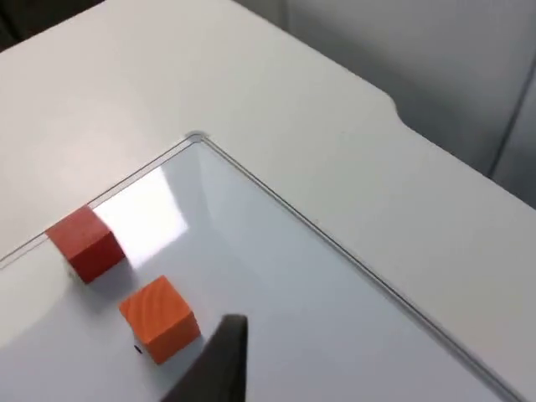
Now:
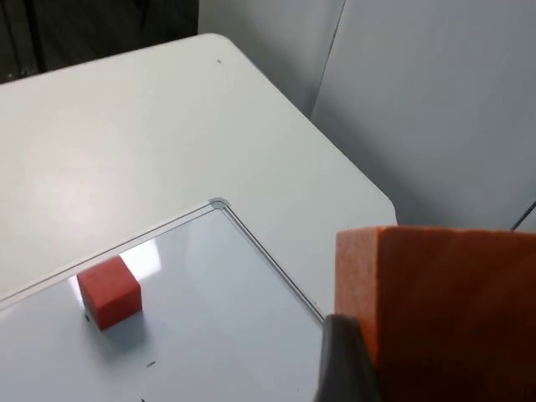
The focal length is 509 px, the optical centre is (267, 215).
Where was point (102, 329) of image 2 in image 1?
[87, 282]
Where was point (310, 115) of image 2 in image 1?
[294, 27]
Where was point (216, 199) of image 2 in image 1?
[192, 133]
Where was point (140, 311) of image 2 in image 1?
[124, 259]
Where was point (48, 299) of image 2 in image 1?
[31, 262]
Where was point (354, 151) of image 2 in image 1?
[346, 54]
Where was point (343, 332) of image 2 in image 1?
on the gripper
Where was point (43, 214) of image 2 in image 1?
[19, 181]
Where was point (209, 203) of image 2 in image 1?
[186, 138]
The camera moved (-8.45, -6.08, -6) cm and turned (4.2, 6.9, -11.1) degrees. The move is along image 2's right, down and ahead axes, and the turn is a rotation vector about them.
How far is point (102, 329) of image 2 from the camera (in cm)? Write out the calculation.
Match in image 1: (87, 282)
Lens distortion: small
Without the rotation = (87, 282) rotated by (-4.2, -6.9, 11.1) degrees = (-1, 280)
Shift in x = -1 - 102 = -103 px
Pixels from centre = -1 - 267 = -268 px
Depth = (focal length * move right - pixels from centre * move ahead) / shift = (509 * (-8.45) - (-268) * (-6)) / (-103) = (-4301.05 - 1608) / (-103) = -5909.05 / (-103) = 57.4 cm
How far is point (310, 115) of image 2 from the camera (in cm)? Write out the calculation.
Match in image 1: (294, 27)
Lens distortion: small
Without the rotation = (294, 27) rotated by (-4.2, -6.9, 11.1) degrees = (264, 71)
Shift in x = 264 - 310 = -46 px
Pixels from centre = 264 - 267 = -3 px
Depth = (focal length * move right - pixels from centre * move ahead) / shift = (509 * (-8.45) - (-3) * (-6)) / (-46) = (-4301.05 - 18) / (-46) = -4319.05 / (-46) = 93.9 cm
